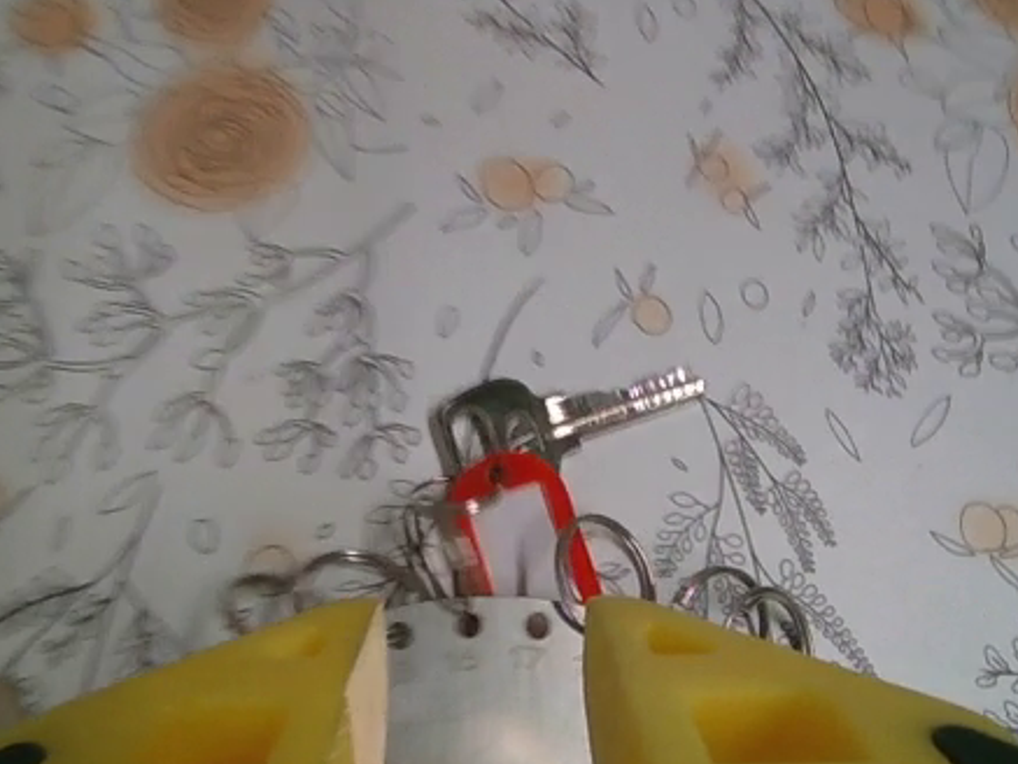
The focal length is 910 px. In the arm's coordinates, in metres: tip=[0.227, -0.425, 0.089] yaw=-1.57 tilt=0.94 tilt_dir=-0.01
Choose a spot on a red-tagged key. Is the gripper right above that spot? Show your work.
Red-tagged key: pixel (499, 474)
Where the gripper would land: (484, 693)
Gap right in the image ~ 0.004 m
Gap up in the image ~ 0.038 m
Image right, in the arm's axes = (cos(yaw), sin(yaw)) = (cos(-1.57), sin(-1.57)) = (0.001, -1.000)
Image up, in the arm's axes = (-sin(yaw), cos(yaw)) = (1.000, 0.001)
Move = gap right * image right + gap up * image up = 0.004 * (0.001, -1.000) + 0.038 * (1.000, 0.001) = (0.038, -0.004) m
New position = tip + move = (0.227, -0.425) + (0.038, -0.004) = (0.265, -0.429) m
Distance to move = sqrt(0.038**2 + (-0.004)**2) = 0.038 m
Lined up (within 0.02 m)? 0.038 >= 0.02, so no
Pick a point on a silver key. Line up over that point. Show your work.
Silver key: pixel (504, 415)
Where the gripper would land: (484, 693)
Gap right in the image ~ 0.005 m
Gap up in the image ~ 0.051 m
Image right, in the arm's axes = (cos(yaw), sin(yaw)) = (cos(-1.57), sin(-1.57)) = (0.001, -1.000)
Image up, in the arm's axes = (-sin(yaw), cos(yaw)) = (1.000, 0.001)
Move = gap right * image right + gap up * image up = 0.005 * (0.001, -1.000) + 0.051 * (1.000, 0.001) = (0.051, -0.005) m
New position = tip + move = (0.227, -0.425) + (0.051, -0.005) = (0.278, -0.430) m
Distance to move = sqrt(0.051**2 + (-0.005)**2) = 0.051 m
Lined up before moving (within 0.02 m)? 0.051 >= 0.02, so no
